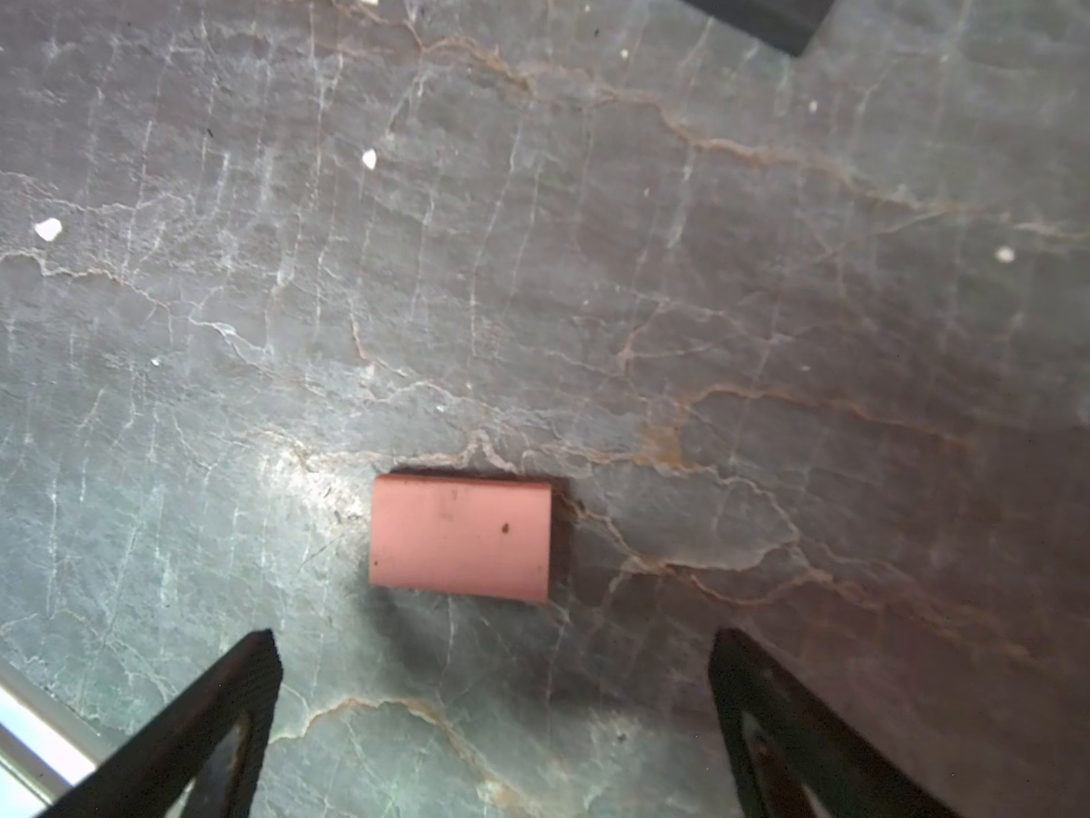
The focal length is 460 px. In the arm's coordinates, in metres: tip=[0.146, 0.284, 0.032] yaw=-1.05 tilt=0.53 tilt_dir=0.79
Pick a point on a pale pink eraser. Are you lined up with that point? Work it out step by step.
Pale pink eraser: pixel (458, 535)
Where the gripper would land: (509, 616)
Offset right in the image ≈ -0.011 m
Offset up in the image ≈ 0.021 m
Image right, in the arm's axes = (cos(yaw), sin(yaw)) = (cos(-1.05), sin(-1.05)) = (0.498, -0.867)
Image up, in the arm's axes = (-sin(yaw), cos(yaw)) = (0.867, 0.498)
Move = offset right × image right + offset up × image up = -0.011 × (0.498, -0.867) + 0.021 × (0.867, 0.498) = (0.013, 0.020) m
Target = tip + move = (0.146, 0.284) + (0.013, 0.020) = (0.159, 0.304) m
Length of the move = √(0.013² + 0.020²) = 0.024 m
Lined up (within 0.02 m)? 0.024 ≥ 0.02, so no
